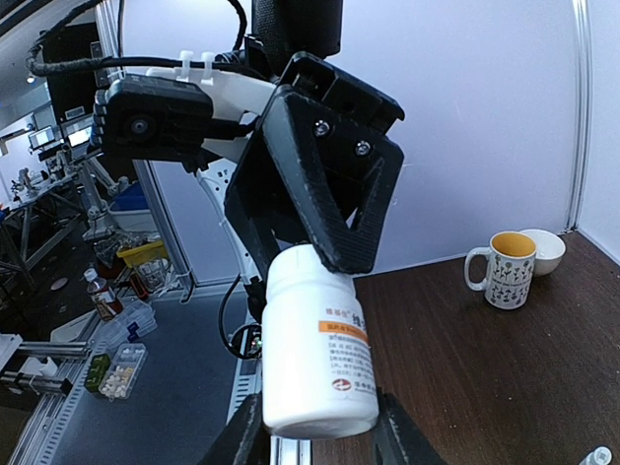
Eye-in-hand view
Prompt: Quick sanity check: point (311, 441) more than 300 millimeters out from the camera?
Response: Yes

Prompt: i need the depth for point (359, 236)
Report lengths in millimeters. Tell me briefly.
Response: Maybe 114 millimeters.

Prompt: Give the 3D distance separating point (101, 277) and point (31, 247). Report lengths in millimeters. Tell me briefly.
Response: Roughly 3316 millimeters in a straight line.

Prompt: Quick one: depth of point (102, 116) in millimeters? Tell me briefly.
Response: It's roughly 117 millimeters from the lens.

Prompt: i need the depth for point (78, 294)
Report lengths in millimeters. Tell me briefly.
Response: It's roughly 2355 millimeters from the lens.

